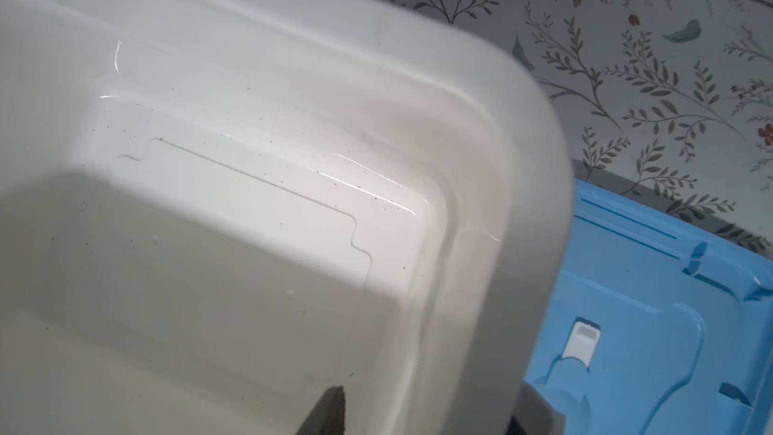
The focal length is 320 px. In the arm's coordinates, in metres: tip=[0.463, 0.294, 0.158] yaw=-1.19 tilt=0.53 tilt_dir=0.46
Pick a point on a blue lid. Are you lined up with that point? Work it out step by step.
Blue lid: at (690, 306)
Going straight down, the gripper lands at: (417, 309)
Offset right in the image ≈ 0.195 m
Offset up in the image ≈ 0.003 m
Image right, in the arm's axes = (cos(yaw), sin(yaw)) = (cos(-1.19), sin(-1.19)) = (0.372, -0.928)
Image up, in the arm's axes = (-sin(yaw), cos(yaw)) = (0.928, 0.372)
Move = offset right · image right + offset up · image up = 0.195 · (0.372, -0.928) + 0.003 · (0.928, 0.372) = (0.075, -0.180) m
Goal = tip + move = (0.463, 0.294) + (0.075, -0.180) = (0.538, 0.114) m
Distance to move = √(0.075² + (-0.180)²) = 0.195 m
Lined up (within 0.02 m)? 0.195 ≥ 0.02, so no
